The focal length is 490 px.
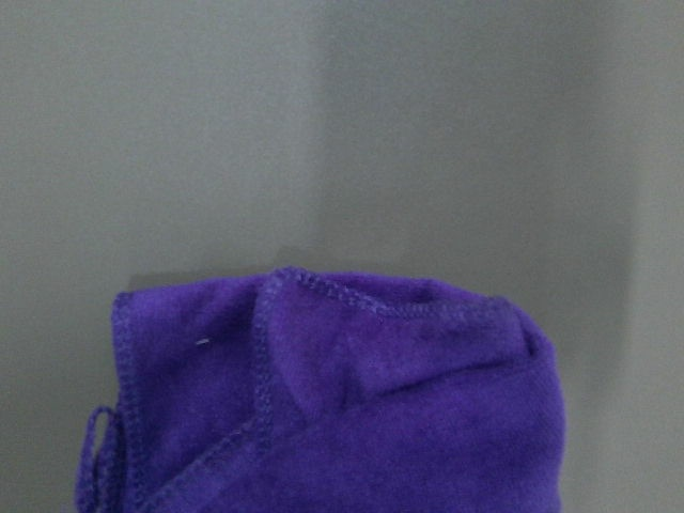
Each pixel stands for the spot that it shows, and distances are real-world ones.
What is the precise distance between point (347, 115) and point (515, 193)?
66 mm

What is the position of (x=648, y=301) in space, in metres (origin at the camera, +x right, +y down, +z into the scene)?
(0.111, 0.017, 0.180)

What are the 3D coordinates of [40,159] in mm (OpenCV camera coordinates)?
(-105, -33, 171)

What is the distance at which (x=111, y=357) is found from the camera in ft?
0.584

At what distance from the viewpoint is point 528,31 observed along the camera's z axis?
0.560ft

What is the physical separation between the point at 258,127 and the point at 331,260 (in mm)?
53

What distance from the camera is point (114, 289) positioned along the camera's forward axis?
6.92 inches

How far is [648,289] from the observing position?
0.589 feet

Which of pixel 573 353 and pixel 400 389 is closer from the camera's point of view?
pixel 400 389

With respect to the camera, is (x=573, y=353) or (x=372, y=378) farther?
(x=573, y=353)

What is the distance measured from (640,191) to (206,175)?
0.154m

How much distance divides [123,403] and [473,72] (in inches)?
6.46

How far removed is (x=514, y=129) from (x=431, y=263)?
55 millimetres

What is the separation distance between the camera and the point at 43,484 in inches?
7.15

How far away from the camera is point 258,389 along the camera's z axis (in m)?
0.162

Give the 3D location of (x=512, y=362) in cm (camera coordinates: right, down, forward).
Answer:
(5.3, 3.4, 15.6)

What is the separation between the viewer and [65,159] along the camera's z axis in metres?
0.171

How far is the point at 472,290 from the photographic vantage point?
7.04 inches

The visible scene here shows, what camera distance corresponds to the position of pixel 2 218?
0.566 feet

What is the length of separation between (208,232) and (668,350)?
173 mm
